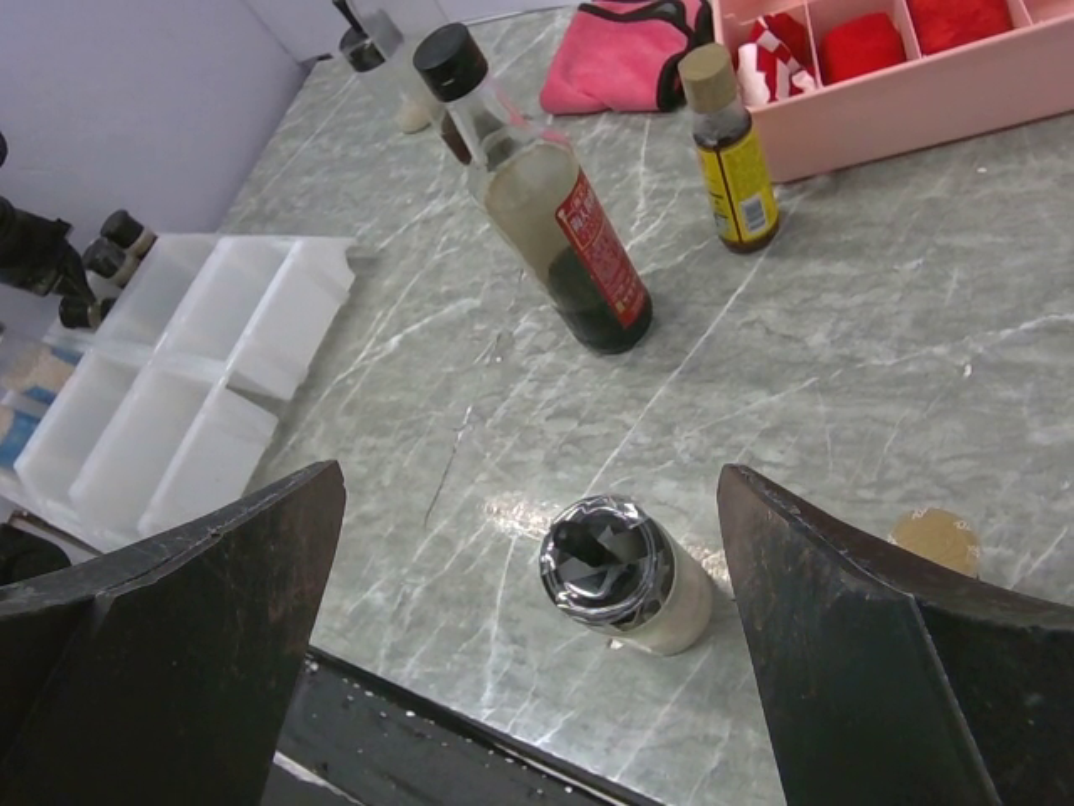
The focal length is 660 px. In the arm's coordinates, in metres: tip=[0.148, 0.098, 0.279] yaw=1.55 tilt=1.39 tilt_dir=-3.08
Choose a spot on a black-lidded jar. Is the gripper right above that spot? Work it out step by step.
Black-lidded jar: pixel (616, 575)
Going straight down, the gripper lands at: (755, 645)
Gap right in the picture ≈ -0.039 m
Gap up in the picture ≈ 0.019 m
Picture right, in the arm's axes = (cos(yaw), sin(yaw)) = (cos(1.55), sin(1.55)) = (0.021, 1.000)
Picture up, in the arm's axes = (-sin(yaw), cos(yaw)) = (-1.000, 0.021)
Move = gap right * picture right + gap up * picture up = -0.039 * (0.021, 1.000) + 0.019 * (-1.000, 0.021) = (-0.020, -0.039) m
Target = tip + move = (0.148, 0.098) + (-0.020, -0.039) = (0.128, 0.059) m
Length of the move = sqrt((-0.020)^2 + (-0.039)^2) = 0.044 m
Lined up (within 0.02 m)? 0.044 >= 0.02, so no
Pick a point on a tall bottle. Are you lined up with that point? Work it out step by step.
Tall bottle: pixel (531, 185)
Going straight down, the gripper lands at: (755, 645)
Gap right in the picture ≈ -0.059 m
Gap up in the picture ≈ 0.221 m
Picture right, in the arm's axes = (cos(yaw), sin(yaw)) = (cos(1.55), sin(1.55)) = (0.021, 1.000)
Picture up, in the arm's axes = (-sin(yaw), cos(yaw)) = (-1.000, 0.021)
Move = gap right * picture right + gap up * picture up = -0.059 * (0.021, 1.000) + 0.221 * (-1.000, 0.021) = (-0.222, -0.054) m
Target = tip + move = (0.148, 0.098) + (-0.222, -0.054) = (-0.074, 0.044) m
Length of the move = sqrt((-0.222)^2 + (-0.054)^2) = 0.228 m
Lined up (within 0.02 m)? 0.228 >= 0.02, so no
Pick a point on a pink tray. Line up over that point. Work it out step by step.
Pink tray: pixel (1009, 79)
Going straight down, the gripper lands at: (755, 645)
Gap right in the picture ≈ 0.207 m
Gap up in the picture ≈ 0.313 m
Picture right, in the arm's axes = (cos(yaw), sin(yaw)) = (cos(1.55), sin(1.55)) = (0.021, 1.000)
Picture up, in the arm's axes = (-sin(yaw), cos(yaw)) = (-1.000, 0.021)
Move = gap right * picture right + gap up * picture up = 0.207 * (0.021, 1.000) + 0.313 * (-1.000, 0.021) = (-0.309, 0.214) m
Target = tip + move = (0.148, 0.098) + (-0.309, 0.214) = (-0.161, 0.312) m
Length of the move = sqrt((-0.309)^2 + 0.214^2) = 0.376 m
Already lined up (within 0.02 m)? 0.376 >= 0.02, so no
